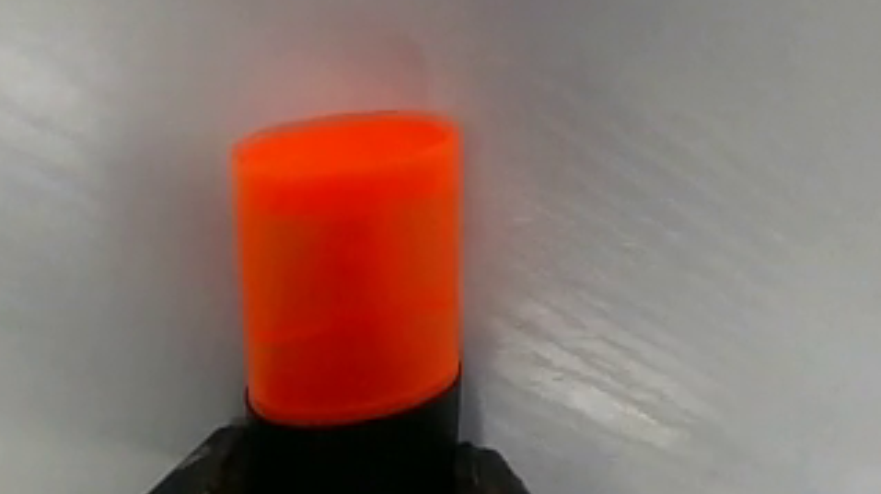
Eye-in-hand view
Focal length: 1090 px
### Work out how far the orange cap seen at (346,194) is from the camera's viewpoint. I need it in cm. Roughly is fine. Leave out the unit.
12

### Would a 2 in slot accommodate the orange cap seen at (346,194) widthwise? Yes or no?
Yes

